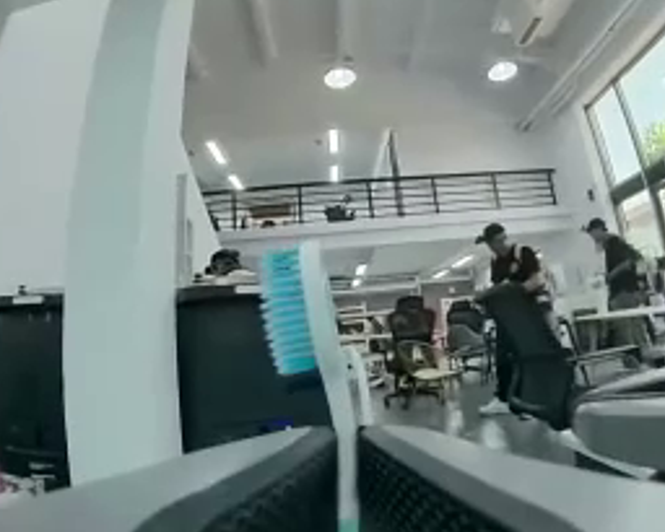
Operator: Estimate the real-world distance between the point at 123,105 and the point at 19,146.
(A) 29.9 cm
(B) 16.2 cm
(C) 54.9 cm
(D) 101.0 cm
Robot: (D) 101.0 cm
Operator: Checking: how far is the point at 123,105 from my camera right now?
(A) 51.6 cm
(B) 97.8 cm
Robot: (B) 97.8 cm
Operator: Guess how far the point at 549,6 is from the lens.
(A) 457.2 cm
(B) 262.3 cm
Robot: (A) 457.2 cm
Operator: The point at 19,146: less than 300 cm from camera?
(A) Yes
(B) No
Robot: (A) Yes
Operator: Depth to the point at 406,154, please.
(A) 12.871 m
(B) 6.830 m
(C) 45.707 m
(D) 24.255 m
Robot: (B) 6.830 m
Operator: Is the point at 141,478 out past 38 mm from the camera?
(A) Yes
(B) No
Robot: (A) Yes
